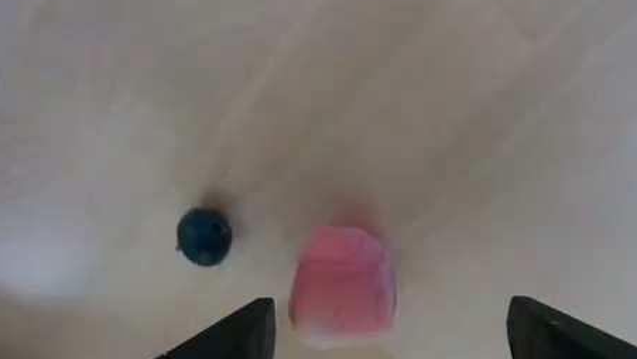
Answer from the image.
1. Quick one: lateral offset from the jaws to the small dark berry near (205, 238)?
1.7 inches to the left, approximately.
